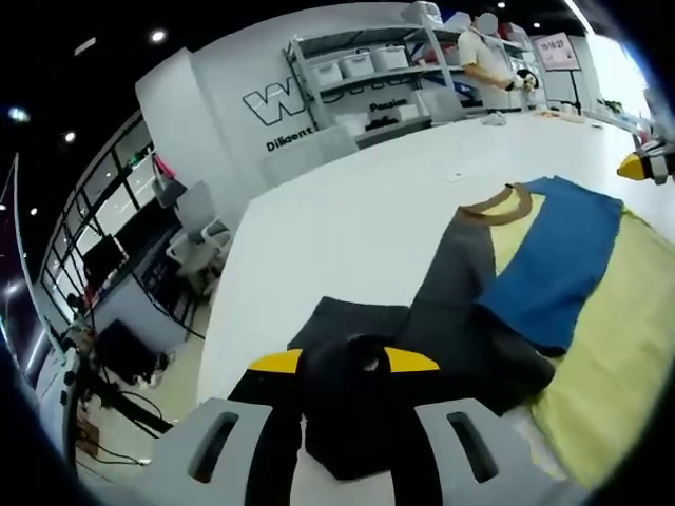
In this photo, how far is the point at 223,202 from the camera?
2031 mm

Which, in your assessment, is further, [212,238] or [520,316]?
[212,238]

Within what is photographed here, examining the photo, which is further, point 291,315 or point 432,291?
point 291,315

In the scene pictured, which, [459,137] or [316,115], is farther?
[316,115]

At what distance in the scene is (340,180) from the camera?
569mm

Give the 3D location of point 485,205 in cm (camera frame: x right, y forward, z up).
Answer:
(19.1, 24.9, 6.3)

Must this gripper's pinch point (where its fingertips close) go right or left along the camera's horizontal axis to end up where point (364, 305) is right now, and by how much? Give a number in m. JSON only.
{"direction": "right", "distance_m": 0.023}

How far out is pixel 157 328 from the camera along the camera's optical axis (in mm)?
1255

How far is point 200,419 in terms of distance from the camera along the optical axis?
0.148 ft

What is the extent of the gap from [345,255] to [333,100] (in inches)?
98.39

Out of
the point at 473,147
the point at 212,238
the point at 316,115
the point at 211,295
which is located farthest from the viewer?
the point at 316,115

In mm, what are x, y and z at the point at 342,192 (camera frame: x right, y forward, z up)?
(0, 484, 133)

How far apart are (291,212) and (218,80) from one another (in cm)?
240.6

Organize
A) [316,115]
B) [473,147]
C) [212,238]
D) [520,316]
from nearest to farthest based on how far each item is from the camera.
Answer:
1. [520,316]
2. [473,147]
3. [212,238]
4. [316,115]

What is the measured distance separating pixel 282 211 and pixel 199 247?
1530 millimetres

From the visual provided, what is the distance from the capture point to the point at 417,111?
1.898m

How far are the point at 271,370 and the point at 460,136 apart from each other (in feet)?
2.719

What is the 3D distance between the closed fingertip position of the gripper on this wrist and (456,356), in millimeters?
82

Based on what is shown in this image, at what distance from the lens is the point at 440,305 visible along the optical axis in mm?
167

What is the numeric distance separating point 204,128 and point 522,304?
2.474 metres

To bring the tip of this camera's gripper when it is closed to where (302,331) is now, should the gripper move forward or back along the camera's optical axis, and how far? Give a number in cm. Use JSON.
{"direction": "forward", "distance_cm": 6.7}

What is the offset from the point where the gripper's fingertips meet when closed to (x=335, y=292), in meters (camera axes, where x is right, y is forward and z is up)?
(-0.004, 0.107, 0.009)

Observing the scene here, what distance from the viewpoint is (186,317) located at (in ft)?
5.018

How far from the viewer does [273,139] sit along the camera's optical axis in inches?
83.64

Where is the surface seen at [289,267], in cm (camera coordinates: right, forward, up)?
(-7.4, 30.7, -2.1)

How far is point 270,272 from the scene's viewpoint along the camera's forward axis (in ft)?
1.031

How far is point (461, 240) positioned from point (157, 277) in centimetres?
196.1
